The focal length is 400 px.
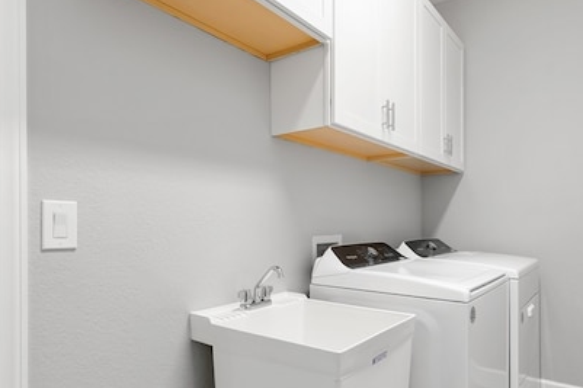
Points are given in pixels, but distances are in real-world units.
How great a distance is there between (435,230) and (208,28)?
2.01 meters

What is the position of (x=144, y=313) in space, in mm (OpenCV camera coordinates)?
(-404, 336, 1126)

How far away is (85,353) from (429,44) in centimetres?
202

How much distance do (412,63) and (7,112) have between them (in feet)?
5.26

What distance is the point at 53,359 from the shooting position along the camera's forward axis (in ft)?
3.11

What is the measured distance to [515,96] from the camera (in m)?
2.44

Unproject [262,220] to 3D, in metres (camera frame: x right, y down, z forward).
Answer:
(-0.10, 0.10, 1.51)

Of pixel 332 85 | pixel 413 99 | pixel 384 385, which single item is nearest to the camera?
pixel 384 385

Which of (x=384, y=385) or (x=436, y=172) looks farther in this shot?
(x=436, y=172)

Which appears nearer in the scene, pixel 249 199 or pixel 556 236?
pixel 249 199

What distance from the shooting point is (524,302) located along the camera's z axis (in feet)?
5.72

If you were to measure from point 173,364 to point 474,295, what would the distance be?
3.18ft

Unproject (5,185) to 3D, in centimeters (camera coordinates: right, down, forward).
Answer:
(-60, -1, 91)

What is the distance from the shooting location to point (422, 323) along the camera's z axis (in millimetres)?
1284

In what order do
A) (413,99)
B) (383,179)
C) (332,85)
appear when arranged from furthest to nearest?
1. (383,179)
2. (413,99)
3. (332,85)

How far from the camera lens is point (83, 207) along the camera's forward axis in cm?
103

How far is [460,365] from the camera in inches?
47.0

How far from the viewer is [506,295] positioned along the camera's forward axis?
1608mm

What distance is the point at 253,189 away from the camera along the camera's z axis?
1.48 meters

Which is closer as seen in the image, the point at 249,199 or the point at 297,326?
the point at 297,326

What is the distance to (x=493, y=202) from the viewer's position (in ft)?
8.14

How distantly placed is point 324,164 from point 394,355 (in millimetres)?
955

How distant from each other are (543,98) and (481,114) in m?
0.35
